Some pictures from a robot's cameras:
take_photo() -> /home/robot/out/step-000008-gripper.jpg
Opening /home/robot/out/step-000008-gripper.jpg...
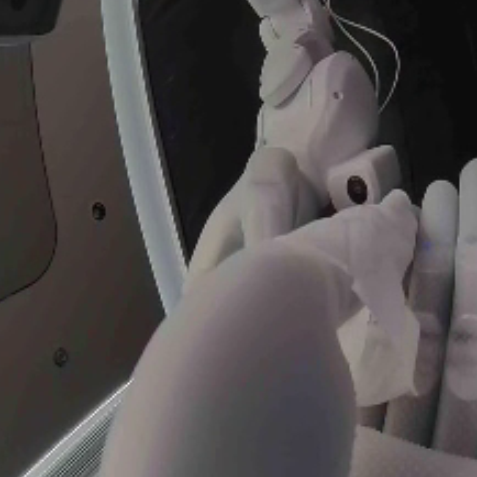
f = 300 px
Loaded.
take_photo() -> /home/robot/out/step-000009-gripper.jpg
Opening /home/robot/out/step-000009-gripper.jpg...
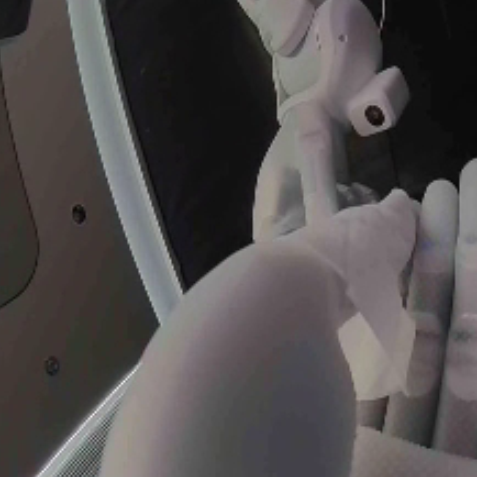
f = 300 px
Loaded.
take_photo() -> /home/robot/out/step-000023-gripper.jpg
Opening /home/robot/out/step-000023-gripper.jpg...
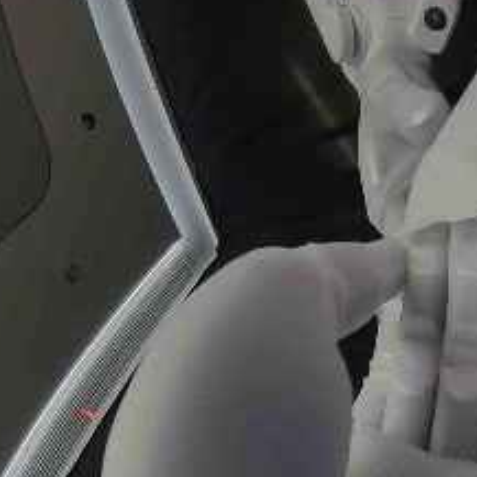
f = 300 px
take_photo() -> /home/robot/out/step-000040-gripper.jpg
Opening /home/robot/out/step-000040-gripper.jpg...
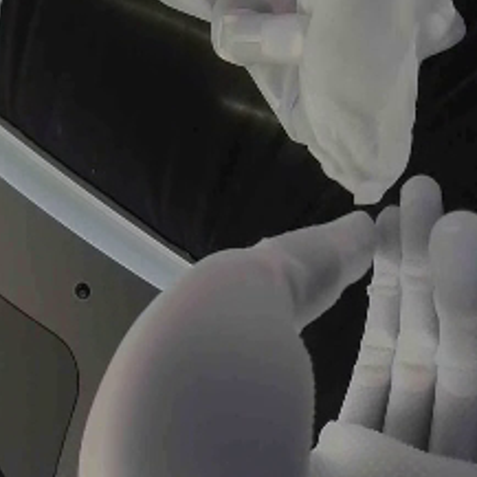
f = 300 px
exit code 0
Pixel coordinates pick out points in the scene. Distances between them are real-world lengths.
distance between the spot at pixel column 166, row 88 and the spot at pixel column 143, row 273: 2.7 ft
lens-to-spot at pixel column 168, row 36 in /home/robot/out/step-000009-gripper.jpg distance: 4.6 ft
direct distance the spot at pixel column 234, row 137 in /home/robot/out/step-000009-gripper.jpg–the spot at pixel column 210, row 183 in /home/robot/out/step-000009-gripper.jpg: 0.8 ft
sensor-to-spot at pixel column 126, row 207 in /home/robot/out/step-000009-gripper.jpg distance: 5.5 ft
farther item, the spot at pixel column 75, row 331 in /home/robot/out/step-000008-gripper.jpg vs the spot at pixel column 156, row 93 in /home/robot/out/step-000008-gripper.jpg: the spot at pixel column 156, row 93 in /home/robot/out/step-000008-gripper.jpg
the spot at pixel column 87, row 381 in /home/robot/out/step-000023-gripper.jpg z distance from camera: 4.8 ft
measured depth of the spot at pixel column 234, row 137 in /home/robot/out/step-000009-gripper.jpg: 4.4 ft
